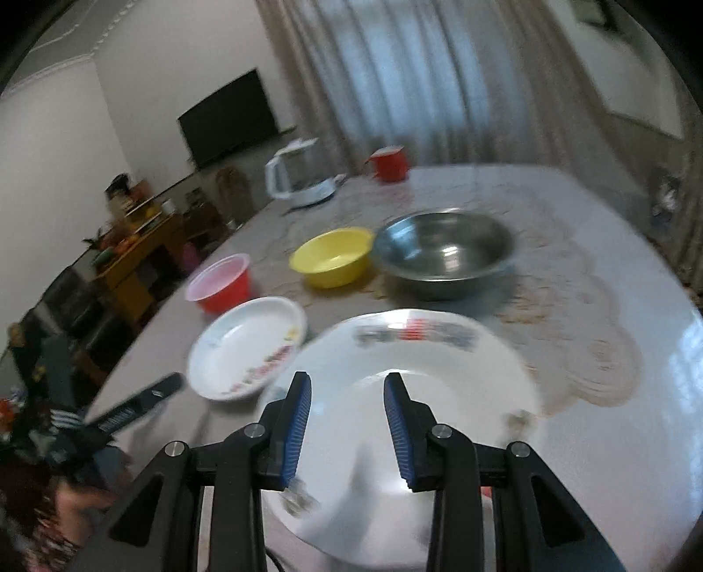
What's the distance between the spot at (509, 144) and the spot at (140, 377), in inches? About 78.1 in, straight-line.
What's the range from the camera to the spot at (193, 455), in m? Estimated at 0.065 m.
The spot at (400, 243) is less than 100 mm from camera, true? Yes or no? No.
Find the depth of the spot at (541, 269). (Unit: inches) The spot at (541, 269) sits about 11.0 in away.
